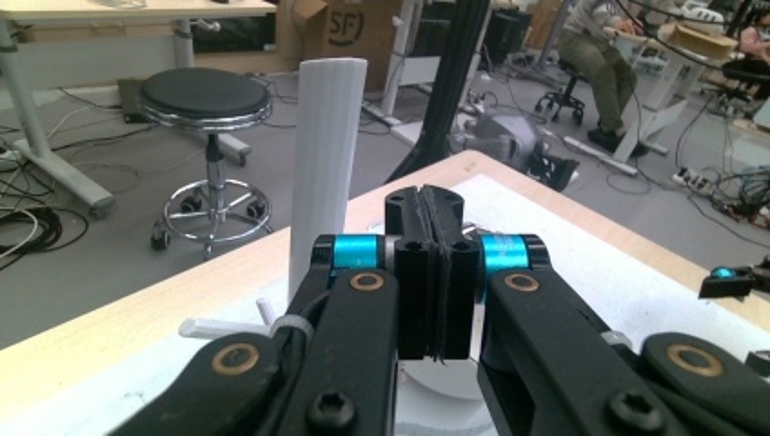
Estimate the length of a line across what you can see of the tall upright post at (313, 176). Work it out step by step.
Real size ≈ 2.0 cm
Edges: (294, 174), (349, 180)
Size in pixels = sqrt((349 - 294)^2 + (180 - 174)^2) = 55 px
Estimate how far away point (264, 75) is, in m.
2.58
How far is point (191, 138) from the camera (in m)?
1.75
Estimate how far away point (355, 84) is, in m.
0.12
